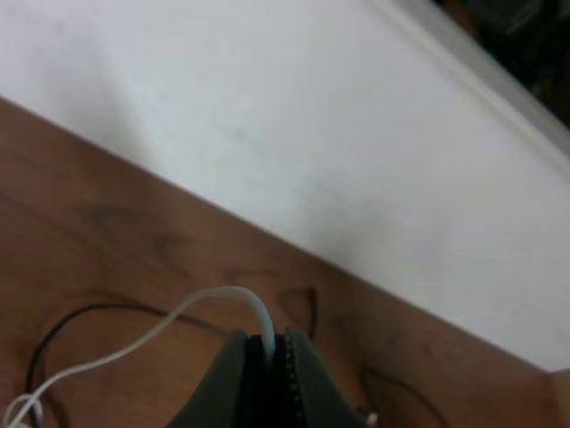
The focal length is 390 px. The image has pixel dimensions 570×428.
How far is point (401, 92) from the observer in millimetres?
421

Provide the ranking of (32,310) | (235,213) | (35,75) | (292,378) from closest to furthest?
(292,378), (32,310), (35,75), (235,213)

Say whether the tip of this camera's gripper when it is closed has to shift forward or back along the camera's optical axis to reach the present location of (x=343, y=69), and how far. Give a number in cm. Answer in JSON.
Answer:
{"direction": "forward", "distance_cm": 31.0}

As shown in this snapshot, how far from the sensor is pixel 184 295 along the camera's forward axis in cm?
49.4

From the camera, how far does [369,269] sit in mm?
694

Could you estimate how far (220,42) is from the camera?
393 mm

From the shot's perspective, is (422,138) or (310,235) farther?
(310,235)

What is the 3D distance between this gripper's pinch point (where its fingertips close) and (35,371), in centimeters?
37.7

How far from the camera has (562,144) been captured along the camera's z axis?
0.478 metres

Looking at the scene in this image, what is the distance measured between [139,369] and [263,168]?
289 millimetres

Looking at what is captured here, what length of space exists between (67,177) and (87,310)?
0.172 meters

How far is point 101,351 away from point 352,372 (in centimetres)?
37.2

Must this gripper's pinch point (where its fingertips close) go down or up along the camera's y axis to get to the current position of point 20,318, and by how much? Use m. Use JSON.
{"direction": "down", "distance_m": 0.071}

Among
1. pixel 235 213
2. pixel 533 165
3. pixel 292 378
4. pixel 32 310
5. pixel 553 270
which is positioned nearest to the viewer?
pixel 292 378

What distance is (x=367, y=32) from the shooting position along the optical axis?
1.229 feet

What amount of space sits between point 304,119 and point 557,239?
0.432m

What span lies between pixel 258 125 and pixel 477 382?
0.689 m

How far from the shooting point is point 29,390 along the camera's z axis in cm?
35.2

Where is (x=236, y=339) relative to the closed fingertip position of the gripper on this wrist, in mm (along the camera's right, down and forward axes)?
(-6, -6, -9)

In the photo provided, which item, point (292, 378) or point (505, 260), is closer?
point (292, 378)

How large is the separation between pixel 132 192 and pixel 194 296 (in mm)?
167

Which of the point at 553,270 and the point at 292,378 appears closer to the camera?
the point at 292,378

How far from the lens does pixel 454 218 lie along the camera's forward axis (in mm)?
570

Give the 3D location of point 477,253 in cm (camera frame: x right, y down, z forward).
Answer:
(30.9, 6.4, 63.1)

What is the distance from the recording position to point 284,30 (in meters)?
0.379

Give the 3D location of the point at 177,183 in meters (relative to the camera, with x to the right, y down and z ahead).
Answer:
(-0.159, -0.045, 0.565)

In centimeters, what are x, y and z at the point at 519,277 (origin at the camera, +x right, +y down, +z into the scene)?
(40.2, 10.9, 67.5)
